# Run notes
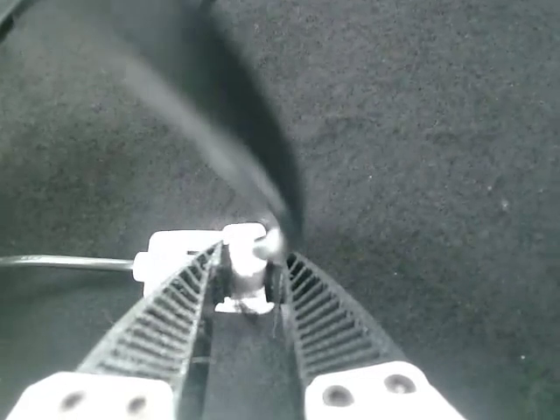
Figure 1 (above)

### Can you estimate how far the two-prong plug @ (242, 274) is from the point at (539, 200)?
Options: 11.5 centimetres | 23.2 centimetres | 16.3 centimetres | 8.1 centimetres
11.5 centimetres

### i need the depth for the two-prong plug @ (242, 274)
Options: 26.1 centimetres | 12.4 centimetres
12.4 centimetres

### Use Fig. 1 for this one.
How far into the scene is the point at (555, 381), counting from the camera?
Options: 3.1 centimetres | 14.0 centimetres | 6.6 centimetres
14.0 centimetres

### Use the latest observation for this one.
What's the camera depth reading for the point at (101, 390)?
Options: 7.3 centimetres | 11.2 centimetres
7.3 centimetres

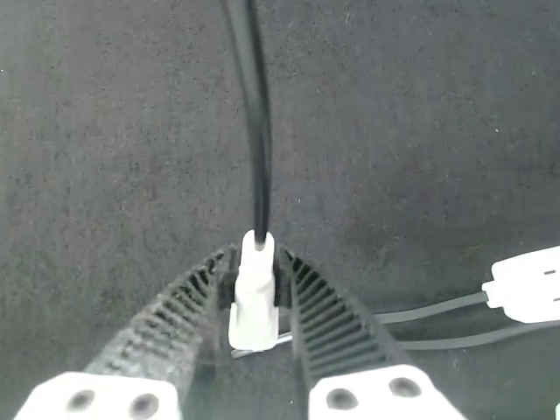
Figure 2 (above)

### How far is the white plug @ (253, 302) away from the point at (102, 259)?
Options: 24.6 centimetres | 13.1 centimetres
13.1 centimetres

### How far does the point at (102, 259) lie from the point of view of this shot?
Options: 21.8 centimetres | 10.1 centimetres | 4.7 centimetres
21.8 centimetres

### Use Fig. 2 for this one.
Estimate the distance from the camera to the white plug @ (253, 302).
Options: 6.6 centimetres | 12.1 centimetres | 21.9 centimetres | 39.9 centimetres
12.1 centimetres

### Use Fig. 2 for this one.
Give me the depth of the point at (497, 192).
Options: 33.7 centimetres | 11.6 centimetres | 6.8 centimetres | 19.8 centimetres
19.8 centimetres

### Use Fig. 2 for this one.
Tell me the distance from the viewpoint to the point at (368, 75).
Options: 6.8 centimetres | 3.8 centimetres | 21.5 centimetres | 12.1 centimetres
21.5 centimetres

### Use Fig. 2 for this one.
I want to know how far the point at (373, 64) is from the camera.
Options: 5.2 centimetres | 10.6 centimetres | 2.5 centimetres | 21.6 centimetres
21.6 centimetres

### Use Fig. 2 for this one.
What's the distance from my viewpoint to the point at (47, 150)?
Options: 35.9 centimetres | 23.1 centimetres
23.1 centimetres

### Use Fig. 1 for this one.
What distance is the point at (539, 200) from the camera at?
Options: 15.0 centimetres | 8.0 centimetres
15.0 centimetres

